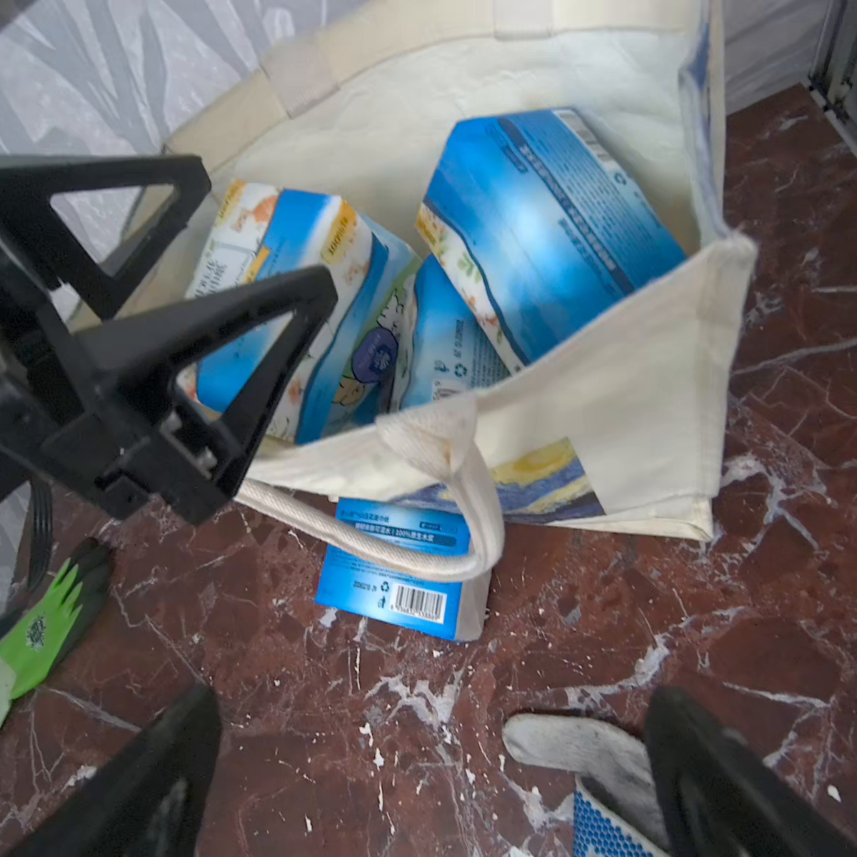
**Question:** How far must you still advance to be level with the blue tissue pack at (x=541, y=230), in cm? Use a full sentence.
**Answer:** Moving straight along its axis, the tool tip reaches the level of the blue tissue pack at (x=541, y=230) after 17.6 cm.

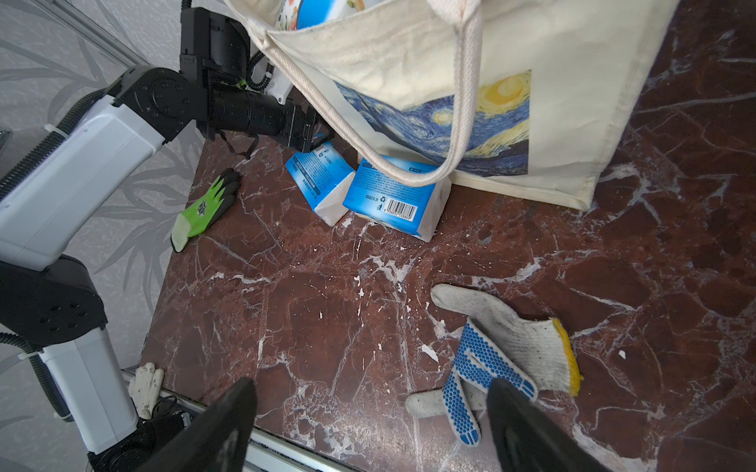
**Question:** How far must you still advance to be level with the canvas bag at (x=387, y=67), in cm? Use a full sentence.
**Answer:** Moving straight along its axis, the tool tip reaches the level of the canvas bag at (x=387, y=67) after 16.9 cm.

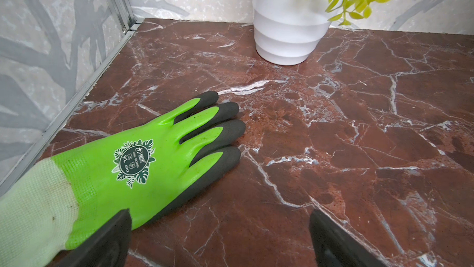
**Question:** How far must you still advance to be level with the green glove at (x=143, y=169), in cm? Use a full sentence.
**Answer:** Moving straight along its axis, the tool tip reaches the level of the green glove at (x=143, y=169) after 6.5 cm.

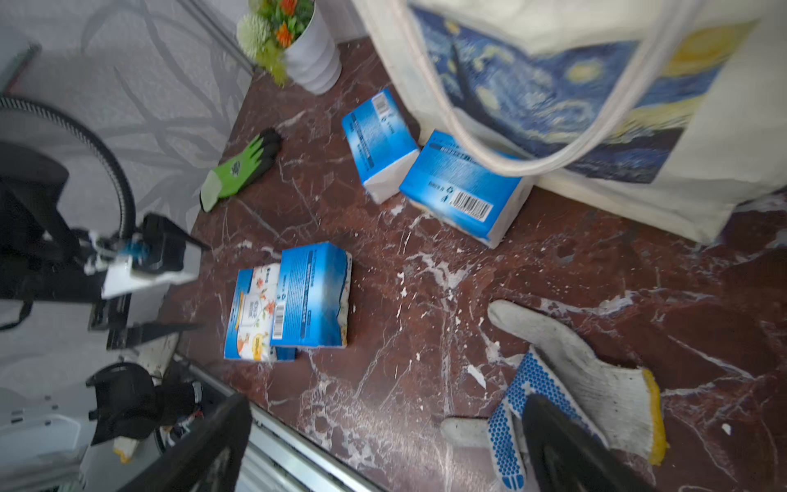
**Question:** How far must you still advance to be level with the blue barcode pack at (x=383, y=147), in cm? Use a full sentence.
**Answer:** Moving straight along its axis, the tool tip reaches the level of the blue barcode pack at (x=383, y=147) after 34.6 cm.

